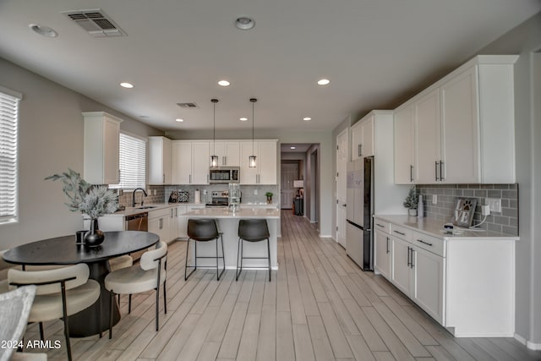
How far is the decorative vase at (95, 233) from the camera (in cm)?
239.6
